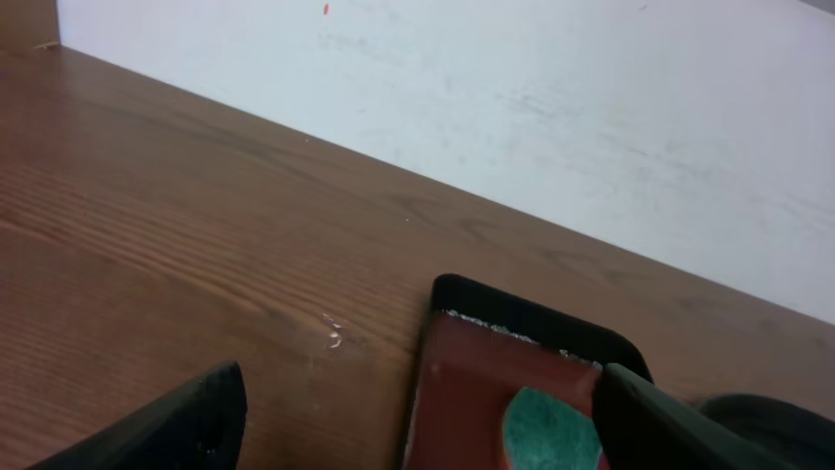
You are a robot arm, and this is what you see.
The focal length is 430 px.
Operator: Is the teal sponge located at the right of the gripper, in this picture?
Robot: yep
Operator: Looking through the wrist camera, do I go up or down to face the teal sponge head-on?
Robot: down
